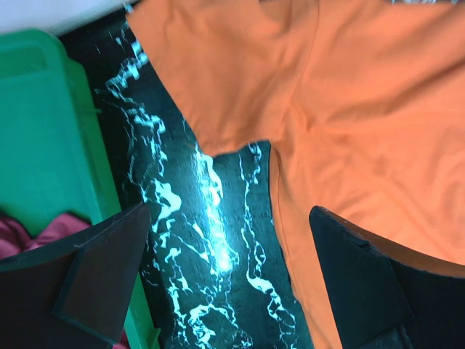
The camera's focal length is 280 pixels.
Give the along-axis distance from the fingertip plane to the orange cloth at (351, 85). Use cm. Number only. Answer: 14.6
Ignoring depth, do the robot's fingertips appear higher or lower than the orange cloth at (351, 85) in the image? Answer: lower
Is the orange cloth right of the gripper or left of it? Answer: right
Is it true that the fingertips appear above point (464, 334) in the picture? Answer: yes
